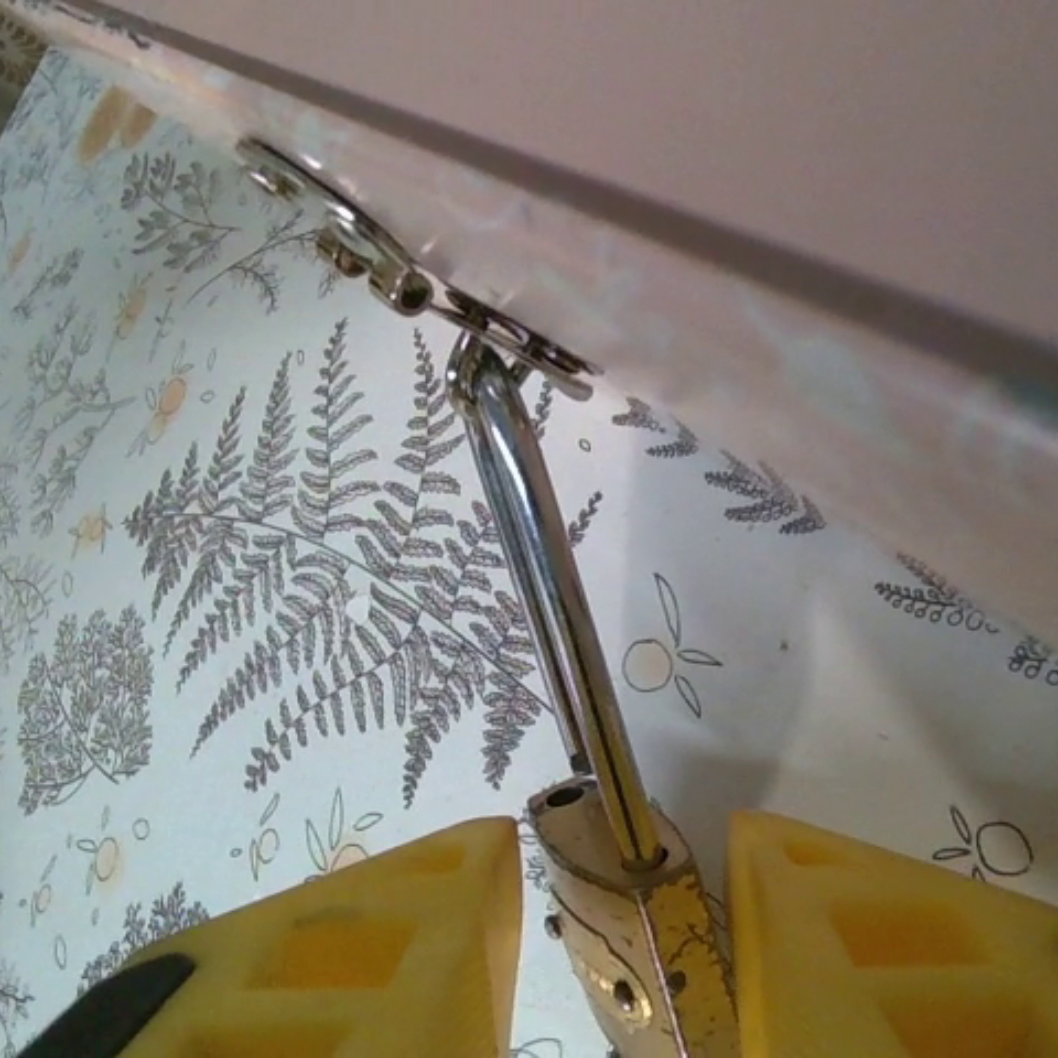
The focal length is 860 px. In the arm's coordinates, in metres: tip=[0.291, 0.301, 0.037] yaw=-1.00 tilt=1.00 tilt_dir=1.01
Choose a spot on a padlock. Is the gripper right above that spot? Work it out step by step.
Padlock: at (633, 944)
Going straight down, the gripper lands at: (658, 859)
Gap right in the picture ≈ -0.005 m
Gap up in the picture ≈ -0.009 m
Picture right, in the arm's axes = (cos(yaw), sin(yaw)) = (cos(-1.00), sin(-1.00)) = (0.540, -0.841)
Picture up, in the arm's axes = (-sin(yaw), cos(yaw)) = (0.841, 0.540)
Move = gap right * picture right + gap up * picture up = -0.005 * (0.540, -0.841) + (-0.009) * (0.841, 0.540) = (-0.010, -0.001) m
New position = tip + move = (0.291, 0.301) + (-0.010, -0.001) = (0.281, 0.300) m
Distance to move = sqrt((-0.010)^2 + (-0.001)^2) = 0.010 m
Lined up (within 0.02 m)? 0.010 < 0.02, so yes
